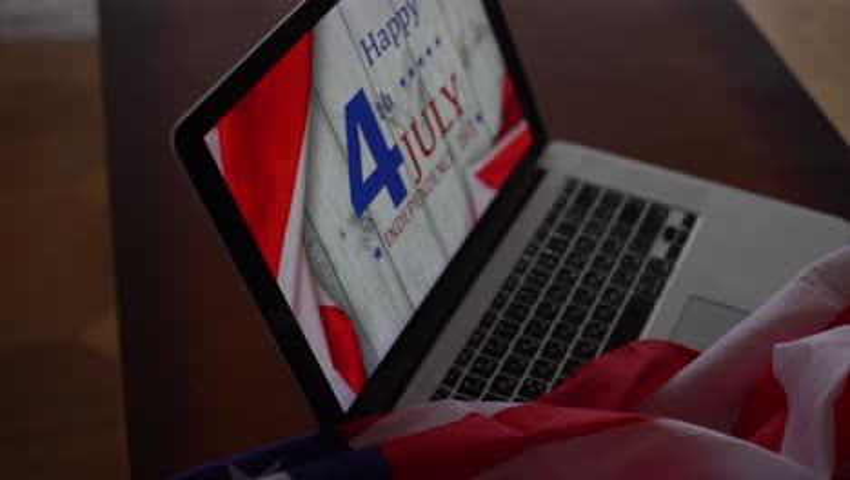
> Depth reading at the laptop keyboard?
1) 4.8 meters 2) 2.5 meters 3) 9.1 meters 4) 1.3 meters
4
